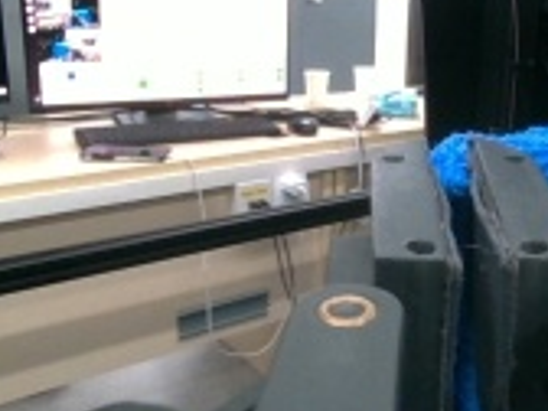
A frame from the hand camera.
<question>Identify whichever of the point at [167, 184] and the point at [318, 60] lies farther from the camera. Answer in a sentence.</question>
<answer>The point at [318, 60] is farther.</answer>
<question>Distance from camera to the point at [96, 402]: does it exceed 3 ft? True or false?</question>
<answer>True</answer>
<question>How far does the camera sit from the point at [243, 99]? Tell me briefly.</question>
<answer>Approximately 5.8 ft.</answer>
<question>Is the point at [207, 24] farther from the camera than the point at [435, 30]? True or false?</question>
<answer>True</answer>
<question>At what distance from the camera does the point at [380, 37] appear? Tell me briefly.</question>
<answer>Approximately 17.9 ft.</answer>
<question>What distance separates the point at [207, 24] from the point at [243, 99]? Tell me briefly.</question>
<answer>Looks like 0.7 ft.</answer>
